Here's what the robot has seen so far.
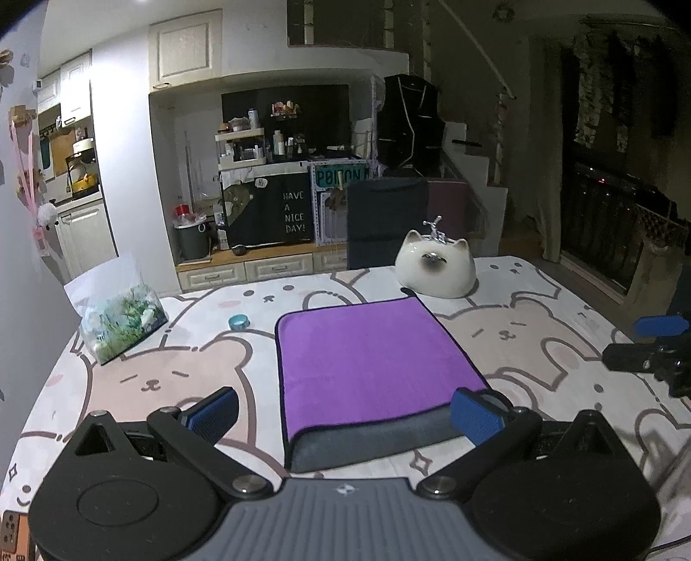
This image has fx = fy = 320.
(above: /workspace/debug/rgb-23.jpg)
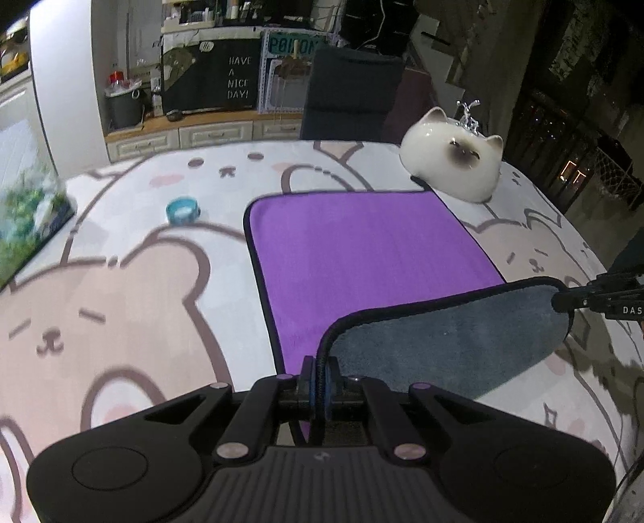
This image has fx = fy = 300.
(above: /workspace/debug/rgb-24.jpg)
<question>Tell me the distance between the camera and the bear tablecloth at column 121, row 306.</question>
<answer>~23.4cm</answer>
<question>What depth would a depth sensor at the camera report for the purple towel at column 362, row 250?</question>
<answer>~31.7cm</answer>
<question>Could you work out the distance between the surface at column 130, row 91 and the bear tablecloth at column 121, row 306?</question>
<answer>~188.6cm</answer>
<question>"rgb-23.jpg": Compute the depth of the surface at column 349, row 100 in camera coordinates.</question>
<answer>~208.8cm</answer>
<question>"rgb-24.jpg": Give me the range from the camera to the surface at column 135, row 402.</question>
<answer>~18.9cm</answer>
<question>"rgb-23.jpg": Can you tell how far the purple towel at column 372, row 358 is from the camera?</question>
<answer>~50.1cm</answer>
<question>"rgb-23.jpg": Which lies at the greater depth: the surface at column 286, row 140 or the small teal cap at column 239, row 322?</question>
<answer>the surface at column 286, row 140</answer>
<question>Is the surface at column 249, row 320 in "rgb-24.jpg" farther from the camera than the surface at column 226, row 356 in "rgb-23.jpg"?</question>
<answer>no</answer>
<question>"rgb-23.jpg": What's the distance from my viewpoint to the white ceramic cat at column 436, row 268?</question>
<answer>~63.2cm</answer>
